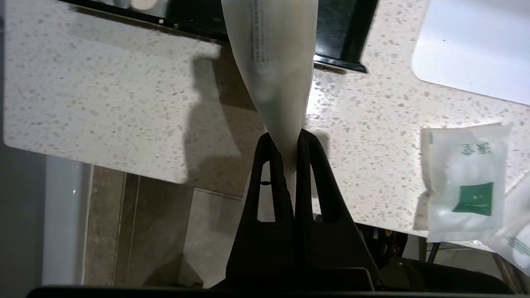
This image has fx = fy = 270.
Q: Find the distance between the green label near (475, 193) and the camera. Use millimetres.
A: 204 mm
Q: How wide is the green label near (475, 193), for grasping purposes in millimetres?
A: 26 mm
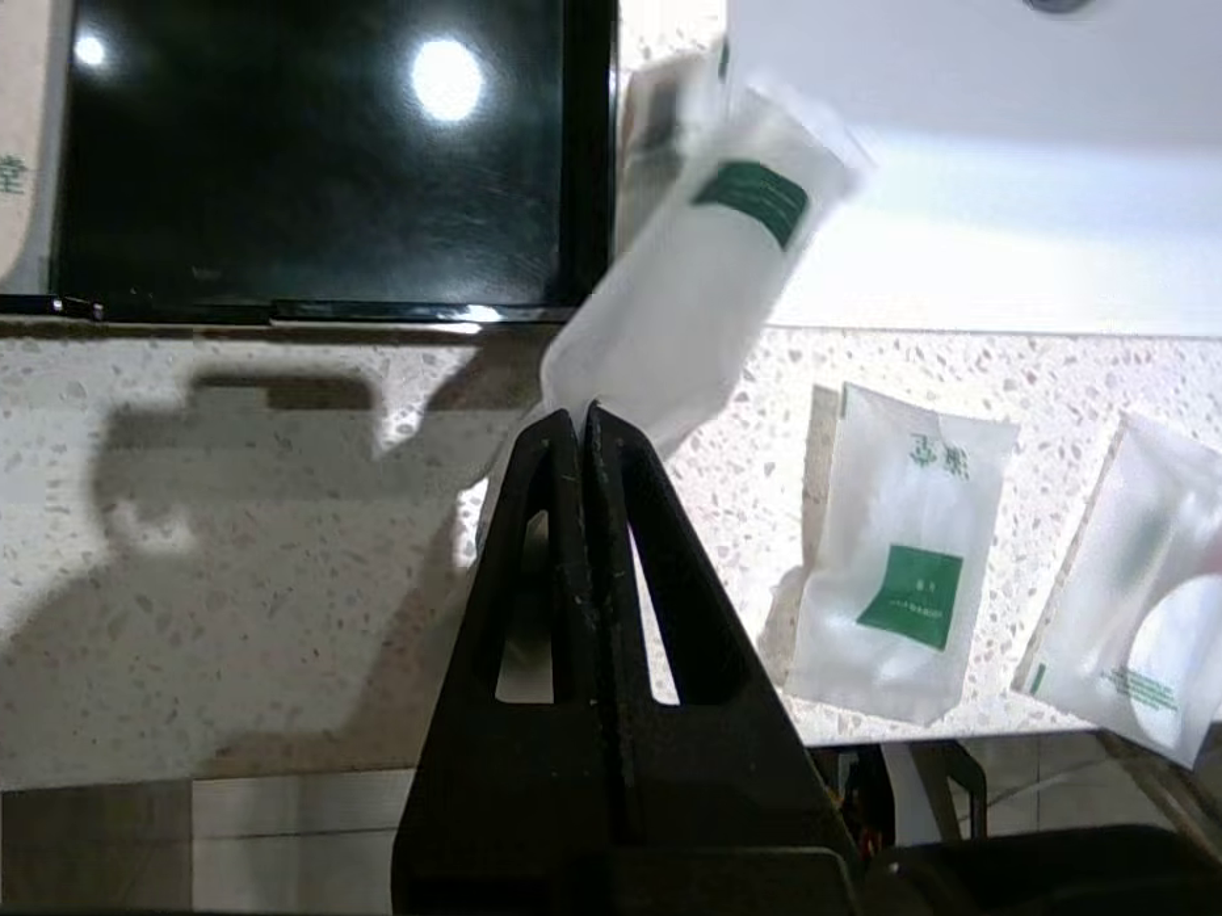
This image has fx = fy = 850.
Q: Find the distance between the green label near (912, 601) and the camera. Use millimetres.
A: 248 mm
